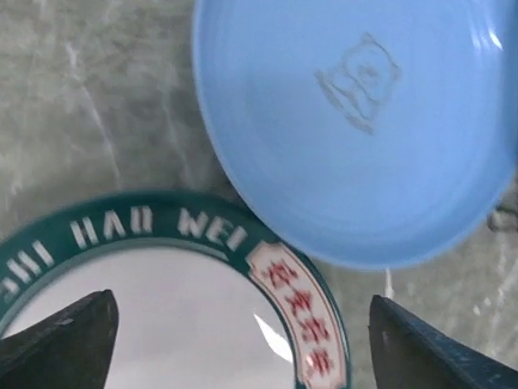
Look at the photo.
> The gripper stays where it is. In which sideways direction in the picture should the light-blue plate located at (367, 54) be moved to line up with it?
left
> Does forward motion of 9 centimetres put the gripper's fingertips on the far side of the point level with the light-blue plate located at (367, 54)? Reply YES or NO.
NO
